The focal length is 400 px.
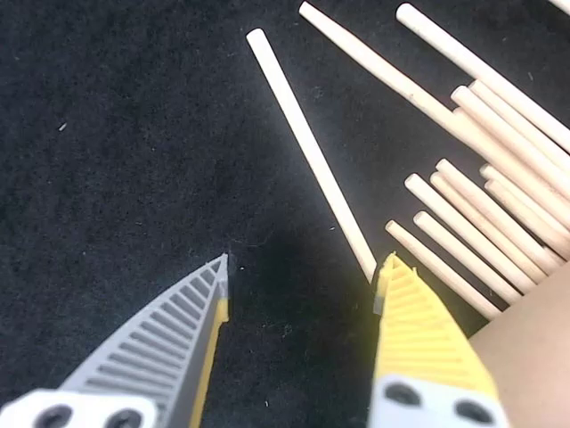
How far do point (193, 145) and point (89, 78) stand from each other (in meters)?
0.041

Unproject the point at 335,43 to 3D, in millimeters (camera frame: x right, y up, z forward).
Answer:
(18, 60, 142)

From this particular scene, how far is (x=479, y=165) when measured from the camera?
14.8 cm

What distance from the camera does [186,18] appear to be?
0.138 m

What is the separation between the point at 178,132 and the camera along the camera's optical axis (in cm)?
14.1

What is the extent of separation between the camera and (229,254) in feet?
0.477

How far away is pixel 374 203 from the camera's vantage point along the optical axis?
0.483 ft

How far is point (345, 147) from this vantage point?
0.145 meters

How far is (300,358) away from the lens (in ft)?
0.491

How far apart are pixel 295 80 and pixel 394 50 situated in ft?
0.121

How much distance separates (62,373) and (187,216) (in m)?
0.072

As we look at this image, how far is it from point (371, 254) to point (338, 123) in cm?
4.9

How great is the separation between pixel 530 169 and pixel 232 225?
0.359ft

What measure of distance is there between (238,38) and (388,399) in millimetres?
121

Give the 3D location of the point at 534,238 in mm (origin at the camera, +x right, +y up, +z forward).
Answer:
(92, -9, 149)

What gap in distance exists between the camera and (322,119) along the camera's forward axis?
0.144 meters

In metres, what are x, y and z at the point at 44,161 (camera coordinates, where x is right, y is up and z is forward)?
(-0.083, 0.018, 0.140)

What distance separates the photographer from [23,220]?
0.462ft
